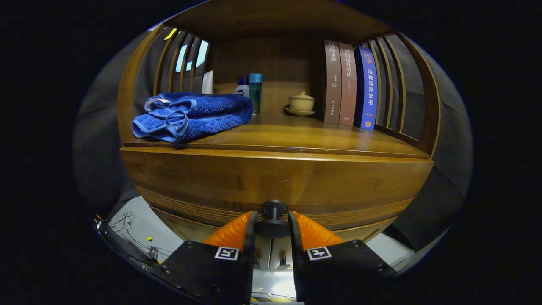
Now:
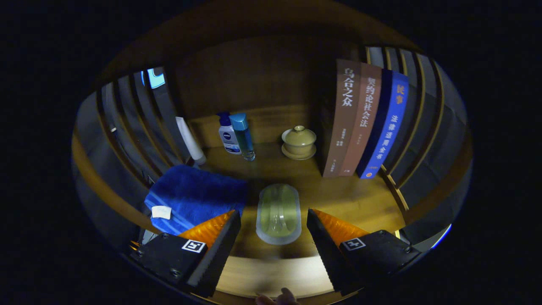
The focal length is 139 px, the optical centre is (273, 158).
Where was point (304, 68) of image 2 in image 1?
[308, 59]
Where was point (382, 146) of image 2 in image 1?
[370, 92]
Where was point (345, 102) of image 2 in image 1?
[332, 59]
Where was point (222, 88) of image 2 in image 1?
[246, 65]
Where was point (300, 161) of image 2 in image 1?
[304, 117]
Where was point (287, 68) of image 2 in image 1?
[296, 58]
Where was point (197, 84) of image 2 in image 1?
[228, 60]
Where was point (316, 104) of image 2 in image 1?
[316, 84]
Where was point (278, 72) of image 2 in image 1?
[289, 59]
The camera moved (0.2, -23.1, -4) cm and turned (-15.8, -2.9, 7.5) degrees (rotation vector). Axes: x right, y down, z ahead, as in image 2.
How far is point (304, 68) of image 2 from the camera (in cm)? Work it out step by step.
Same point in image 1: (308, 59)
Lens distortion: too large to triangulate
Depth by eye ≈ 25.7 cm
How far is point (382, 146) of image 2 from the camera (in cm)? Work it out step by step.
Same point in image 1: (370, 92)
Lens distortion: too large to triangulate
Depth by eye ≈ 19.5 cm
